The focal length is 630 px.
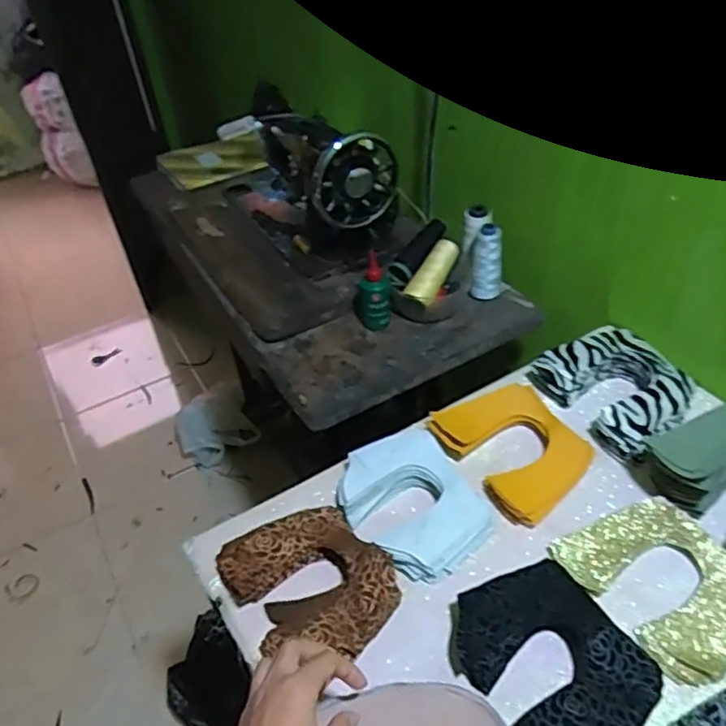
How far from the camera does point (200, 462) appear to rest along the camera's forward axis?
1705mm

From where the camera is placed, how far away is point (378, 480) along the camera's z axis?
67.4cm

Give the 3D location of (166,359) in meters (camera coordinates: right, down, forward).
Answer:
(-0.720, -0.013, 2.320)

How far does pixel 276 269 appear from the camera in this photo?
41.21 inches

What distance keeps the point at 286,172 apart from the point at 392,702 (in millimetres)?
954

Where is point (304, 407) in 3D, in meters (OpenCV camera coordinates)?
(-0.077, 0.058, 0.824)

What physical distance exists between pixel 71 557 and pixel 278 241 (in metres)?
1.014

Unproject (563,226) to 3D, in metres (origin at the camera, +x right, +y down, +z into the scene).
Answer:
(0.303, -0.206, 0.952)

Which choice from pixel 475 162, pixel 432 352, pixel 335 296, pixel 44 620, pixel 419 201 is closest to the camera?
pixel 432 352

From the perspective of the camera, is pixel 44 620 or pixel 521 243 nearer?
pixel 521 243

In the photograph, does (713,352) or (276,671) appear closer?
(276,671)

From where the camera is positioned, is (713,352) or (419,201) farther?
(419,201)

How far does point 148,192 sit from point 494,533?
46.25 inches

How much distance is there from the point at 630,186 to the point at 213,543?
0.657m

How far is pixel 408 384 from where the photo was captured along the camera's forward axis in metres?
0.855

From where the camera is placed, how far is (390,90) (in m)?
1.139

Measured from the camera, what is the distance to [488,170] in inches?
41.82

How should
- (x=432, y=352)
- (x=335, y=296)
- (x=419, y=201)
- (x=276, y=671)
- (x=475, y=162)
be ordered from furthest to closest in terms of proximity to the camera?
(x=419, y=201), (x=475, y=162), (x=335, y=296), (x=432, y=352), (x=276, y=671)

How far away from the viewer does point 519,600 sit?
1.844 ft

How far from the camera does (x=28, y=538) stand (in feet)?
5.346

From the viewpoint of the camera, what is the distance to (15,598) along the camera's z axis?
150.4cm

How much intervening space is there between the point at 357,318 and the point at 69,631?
1.058 m

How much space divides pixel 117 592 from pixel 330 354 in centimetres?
96.8
